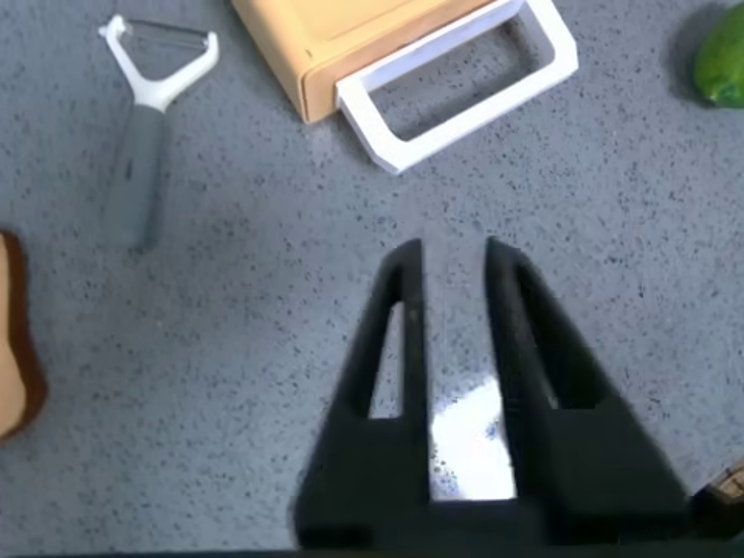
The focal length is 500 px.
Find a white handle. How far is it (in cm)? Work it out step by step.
Location: (396, 154)
Endpoints: (434, 33), (485, 123)
Span in the image = √((485 - 434)² + (123 - 33)²) = 103 px
Physical span ≈ 5.9 cm
Depth = focal length · physical span / span in the image = 500 · 5.9 / 103 = 28.6 cm
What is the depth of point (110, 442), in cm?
29.1
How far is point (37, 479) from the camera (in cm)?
28.4
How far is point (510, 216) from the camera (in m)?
0.341
